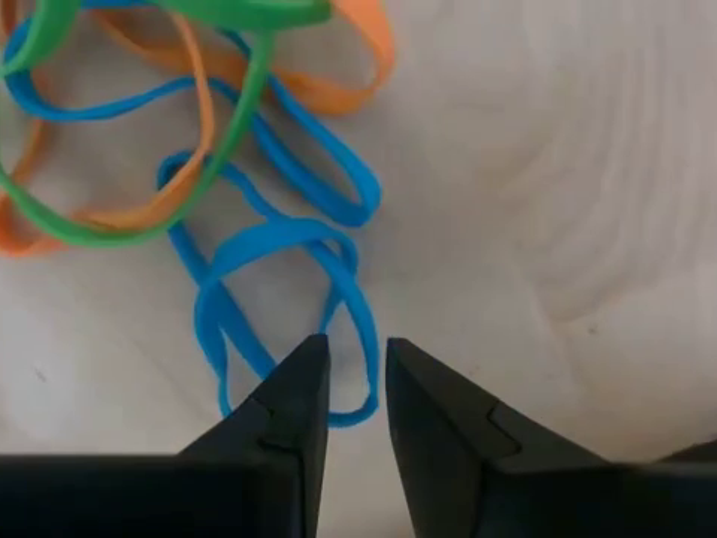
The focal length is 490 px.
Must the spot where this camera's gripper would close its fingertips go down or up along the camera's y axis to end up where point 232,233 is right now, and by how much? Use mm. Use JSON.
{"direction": "up", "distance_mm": 27}

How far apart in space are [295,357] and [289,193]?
0.037 m

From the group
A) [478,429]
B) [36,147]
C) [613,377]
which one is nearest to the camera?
[478,429]

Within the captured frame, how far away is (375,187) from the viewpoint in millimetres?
105

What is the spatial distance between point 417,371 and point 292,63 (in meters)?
0.064

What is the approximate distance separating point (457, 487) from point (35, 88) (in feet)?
0.335

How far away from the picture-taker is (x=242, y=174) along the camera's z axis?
104mm

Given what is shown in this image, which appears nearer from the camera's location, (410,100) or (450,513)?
(450,513)

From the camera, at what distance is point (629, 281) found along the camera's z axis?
12.9cm

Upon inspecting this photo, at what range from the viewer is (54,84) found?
0.300 feet

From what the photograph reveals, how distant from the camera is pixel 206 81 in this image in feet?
0.299

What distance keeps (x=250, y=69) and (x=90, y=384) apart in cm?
9.2

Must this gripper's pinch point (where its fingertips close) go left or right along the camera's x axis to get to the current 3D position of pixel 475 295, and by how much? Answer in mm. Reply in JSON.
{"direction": "right", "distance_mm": 28}

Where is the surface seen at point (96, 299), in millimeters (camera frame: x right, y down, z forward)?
(-64, 7, 113)

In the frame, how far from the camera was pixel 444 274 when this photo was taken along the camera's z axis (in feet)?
0.400

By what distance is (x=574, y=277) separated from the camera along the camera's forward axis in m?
0.126

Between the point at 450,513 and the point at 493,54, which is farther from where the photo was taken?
the point at 493,54

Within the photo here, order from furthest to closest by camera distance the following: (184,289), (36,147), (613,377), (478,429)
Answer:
(613,377) → (184,289) → (36,147) → (478,429)

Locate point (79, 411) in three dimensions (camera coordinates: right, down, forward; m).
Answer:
(-0.077, 0.039, 0.127)

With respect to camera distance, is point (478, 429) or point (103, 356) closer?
point (478, 429)

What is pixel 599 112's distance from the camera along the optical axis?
0.109 m

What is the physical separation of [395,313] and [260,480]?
0.301 ft

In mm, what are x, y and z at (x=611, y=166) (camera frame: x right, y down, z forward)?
(57, -23, 115)

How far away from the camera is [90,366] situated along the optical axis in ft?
0.398

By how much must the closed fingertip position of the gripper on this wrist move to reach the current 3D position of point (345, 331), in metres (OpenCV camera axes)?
(-0.004, -0.003, 0.016)

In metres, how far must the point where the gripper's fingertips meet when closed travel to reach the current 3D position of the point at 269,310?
0.027

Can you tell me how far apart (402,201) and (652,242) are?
63 mm
